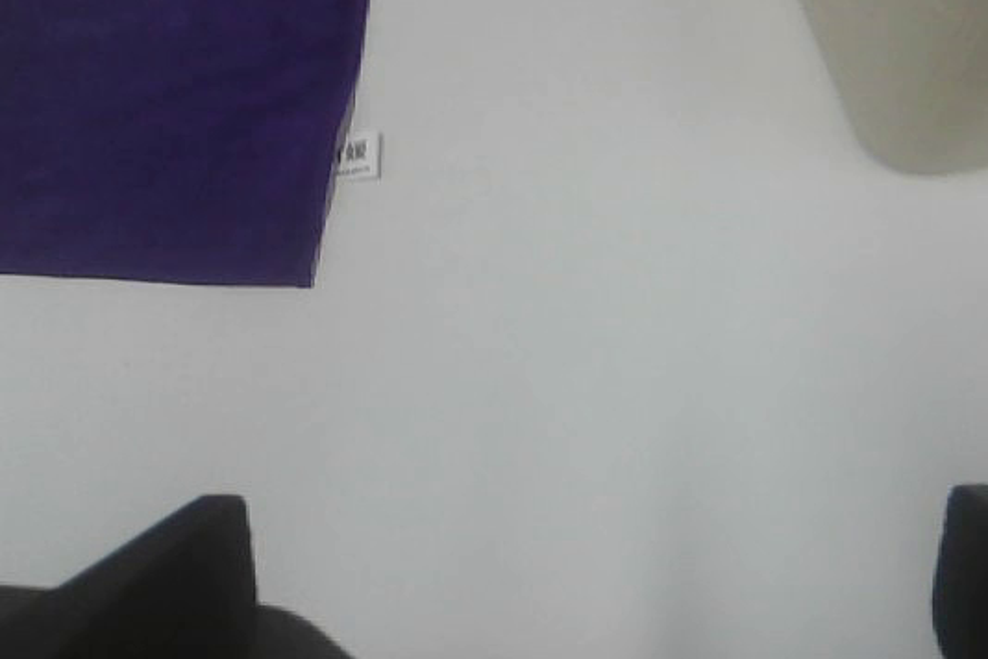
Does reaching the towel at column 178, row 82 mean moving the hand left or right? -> Going by the photo, left.
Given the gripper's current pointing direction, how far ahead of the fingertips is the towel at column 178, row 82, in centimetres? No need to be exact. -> 32 centimetres from the fingertips.
